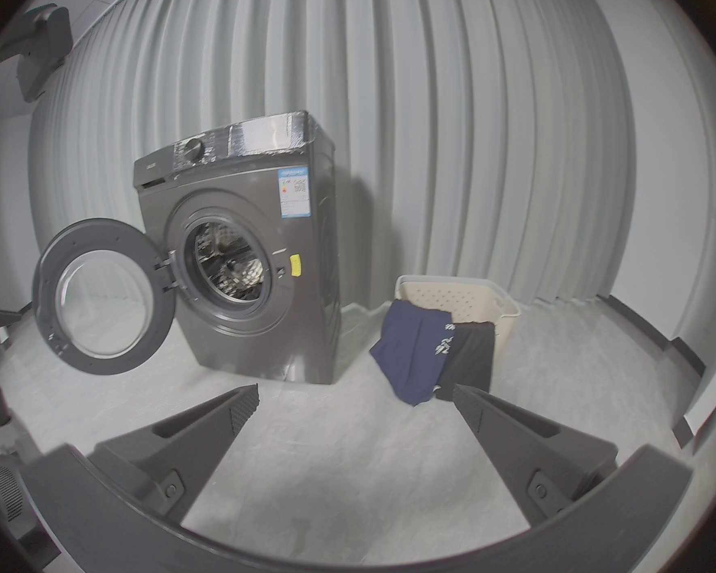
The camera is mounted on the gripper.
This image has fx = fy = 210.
1. What's the distance from my viewpoint to pixel x=483, y=359, in cm?
55.3 centimeters.
2. Depth reading at pixel x=499, y=126, in cm?
73.4 centimeters.
3. From this vantage point, how far off is pixel x=395, y=206, in cm?
101.1 centimeters.
